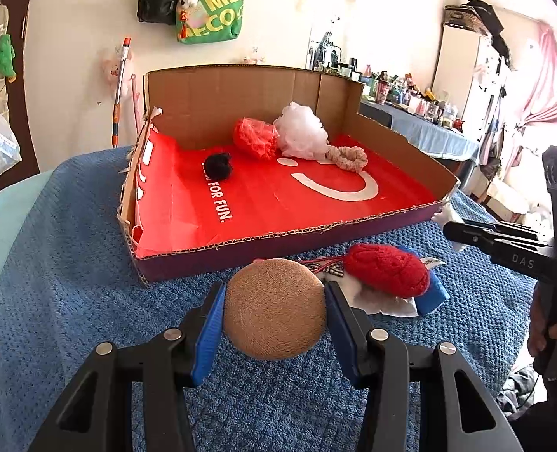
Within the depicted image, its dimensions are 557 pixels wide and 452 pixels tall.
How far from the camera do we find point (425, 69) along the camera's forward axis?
149.0 centimetres

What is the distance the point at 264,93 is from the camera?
34.3 cm

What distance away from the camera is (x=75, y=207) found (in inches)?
8.35

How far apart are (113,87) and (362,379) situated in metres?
1.367

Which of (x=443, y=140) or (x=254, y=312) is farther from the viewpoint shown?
(x=443, y=140)

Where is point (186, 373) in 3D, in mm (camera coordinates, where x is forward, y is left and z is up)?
(61, 29, -46)

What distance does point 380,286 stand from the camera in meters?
0.168

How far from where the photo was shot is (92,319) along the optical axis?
12.5 cm

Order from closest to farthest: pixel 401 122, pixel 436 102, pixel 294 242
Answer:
pixel 294 242 → pixel 401 122 → pixel 436 102

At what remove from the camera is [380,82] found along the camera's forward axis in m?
1.132

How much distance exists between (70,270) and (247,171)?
0.791 feet

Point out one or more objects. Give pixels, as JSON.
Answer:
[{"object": "blue blanket", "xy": [63, 290]}]

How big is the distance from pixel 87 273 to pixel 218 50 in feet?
4.296

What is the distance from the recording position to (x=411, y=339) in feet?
0.493

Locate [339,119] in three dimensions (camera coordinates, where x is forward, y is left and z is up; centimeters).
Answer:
(42.6, -12.0, 20.8)

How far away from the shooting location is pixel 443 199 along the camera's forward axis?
0.806ft

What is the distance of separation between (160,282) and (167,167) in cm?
15.5

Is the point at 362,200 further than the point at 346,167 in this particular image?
No
